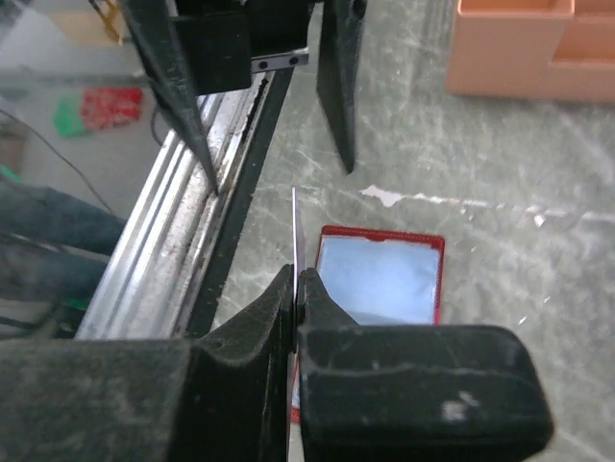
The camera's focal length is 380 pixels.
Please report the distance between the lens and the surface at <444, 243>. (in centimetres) 30.5 centimetres.
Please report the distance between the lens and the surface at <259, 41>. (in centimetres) 23.3 centimetres.
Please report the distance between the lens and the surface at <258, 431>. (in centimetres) 6.0 centimetres.
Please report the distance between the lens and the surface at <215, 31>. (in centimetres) 20.4 centimetres.
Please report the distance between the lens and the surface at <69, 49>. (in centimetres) 65.4 centimetres.
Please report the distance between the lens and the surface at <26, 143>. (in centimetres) 169.5 centimetres.
